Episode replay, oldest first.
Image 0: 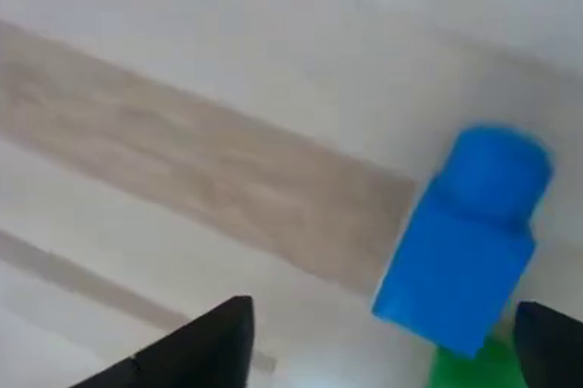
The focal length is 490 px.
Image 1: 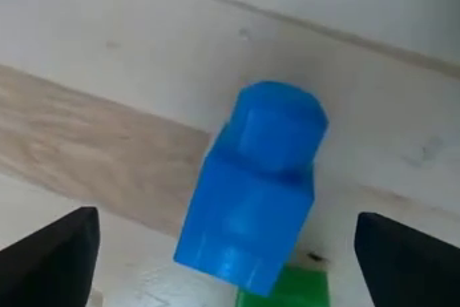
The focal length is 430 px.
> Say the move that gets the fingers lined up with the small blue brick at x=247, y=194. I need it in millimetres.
Right: 6 mm and up: 4 mm
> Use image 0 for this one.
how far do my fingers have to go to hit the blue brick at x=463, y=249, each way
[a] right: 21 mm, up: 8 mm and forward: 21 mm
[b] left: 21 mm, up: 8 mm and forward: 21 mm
[a]
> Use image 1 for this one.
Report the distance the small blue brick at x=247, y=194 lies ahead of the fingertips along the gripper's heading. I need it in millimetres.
11 mm
